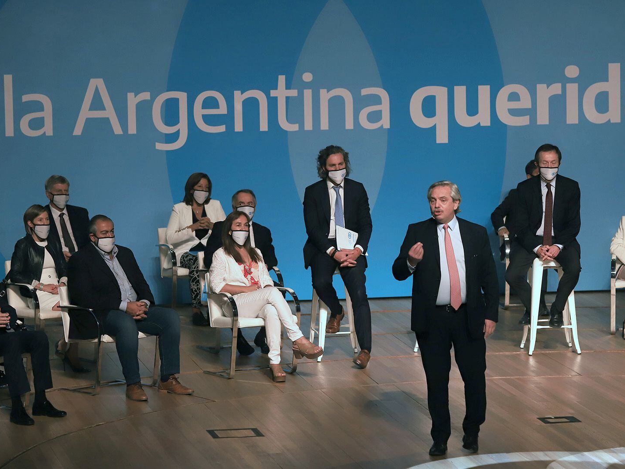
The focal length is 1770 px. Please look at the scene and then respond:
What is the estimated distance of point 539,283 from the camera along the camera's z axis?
13854mm

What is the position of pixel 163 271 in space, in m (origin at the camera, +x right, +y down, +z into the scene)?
(-1.40, 0.35, 16.71)

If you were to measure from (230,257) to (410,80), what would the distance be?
5.32m

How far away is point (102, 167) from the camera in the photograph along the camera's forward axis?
17.2 m

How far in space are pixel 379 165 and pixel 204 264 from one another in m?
4.01

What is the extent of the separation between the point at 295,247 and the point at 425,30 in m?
2.56

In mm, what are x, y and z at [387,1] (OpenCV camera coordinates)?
(746, -2330, 17644)

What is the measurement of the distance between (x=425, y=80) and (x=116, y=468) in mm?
9531

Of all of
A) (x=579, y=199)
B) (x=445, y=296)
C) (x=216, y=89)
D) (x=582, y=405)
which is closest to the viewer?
(x=445, y=296)

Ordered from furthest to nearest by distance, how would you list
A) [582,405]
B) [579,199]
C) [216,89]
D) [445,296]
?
[216,89]
[579,199]
[582,405]
[445,296]

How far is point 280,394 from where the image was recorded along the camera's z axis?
11.8 m

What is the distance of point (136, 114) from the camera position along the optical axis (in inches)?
680

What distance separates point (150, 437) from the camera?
10.0 meters

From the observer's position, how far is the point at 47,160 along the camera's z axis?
17076mm

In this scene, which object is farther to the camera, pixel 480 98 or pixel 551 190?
pixel 480 98

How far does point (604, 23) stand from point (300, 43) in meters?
3.20

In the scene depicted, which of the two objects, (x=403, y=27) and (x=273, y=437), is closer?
(x=273, y=437)

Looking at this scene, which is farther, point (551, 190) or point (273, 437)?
point (551, 190)

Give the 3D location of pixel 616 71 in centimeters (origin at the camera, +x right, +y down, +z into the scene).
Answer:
(315, -169, 1825)

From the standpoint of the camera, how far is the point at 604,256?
18608 millimetres

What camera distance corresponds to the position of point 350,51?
58.0 feet

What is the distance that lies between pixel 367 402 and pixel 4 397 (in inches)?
95.1

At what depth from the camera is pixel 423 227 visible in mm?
9489
